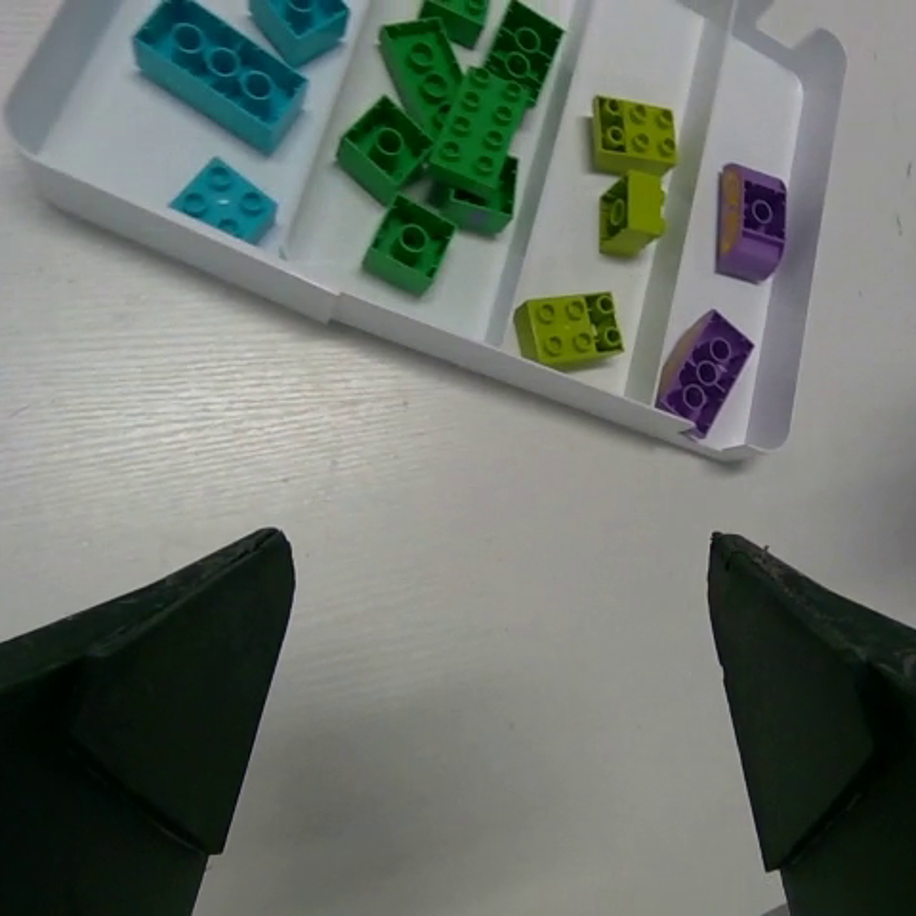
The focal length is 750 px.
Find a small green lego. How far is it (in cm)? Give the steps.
Position in the image: (628, 224)
Edge pixels: (632, 170), (632, 256)
Span in pixels = 256 - 170 = 86 px
True span ≈ 4.3 cm
Distance = focal length × true span / span in pixels = 750 × 4.3 / 86 = 37.5 cm
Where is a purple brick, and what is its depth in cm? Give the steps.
Position in the image: (749, 228)
Edge pixels: (749, 281), (754, 170)
Span in pixels = √((754 - 749)² + (281 - 170)²) = 111 px
True span ≈ 6.1 cm
Distance = focal length × true span / span in pixels = 750 × 6.1 / 111 = 41.2 cm
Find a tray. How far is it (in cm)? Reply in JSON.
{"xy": [111, 144], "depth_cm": 31.4}
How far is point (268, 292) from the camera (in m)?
0.325
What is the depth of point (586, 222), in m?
0.397
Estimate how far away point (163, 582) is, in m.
0.112
